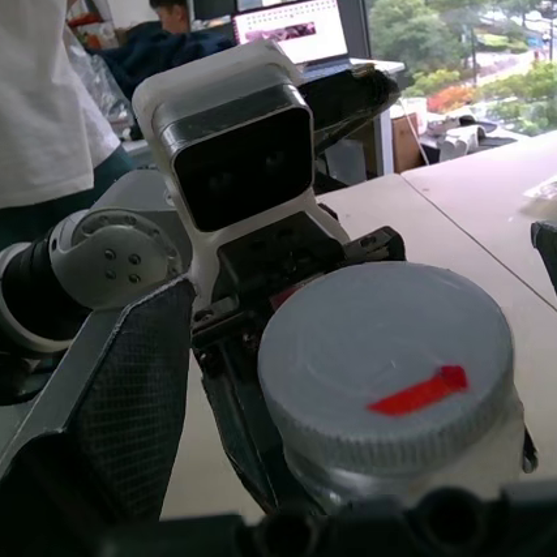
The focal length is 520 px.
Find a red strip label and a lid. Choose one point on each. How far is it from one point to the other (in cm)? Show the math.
Red strip label: at (407, 401), depth ≈ 7.7 cm
Lid: at (386, 355), depth ≈ 8.5 cm
Offset across the image ≈ 0.5 cm
Depth offset = 8.5 - 7.7 = 0.8 cm
Distance = √(offset across the image² + depth offset²) = √(0.5² + 0.8²) = 0.9 cm
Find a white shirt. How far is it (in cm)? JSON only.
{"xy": [7, 132], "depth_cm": 85.7}
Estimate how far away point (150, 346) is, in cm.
8.1
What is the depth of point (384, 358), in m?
0.085
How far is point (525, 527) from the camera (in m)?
0.045
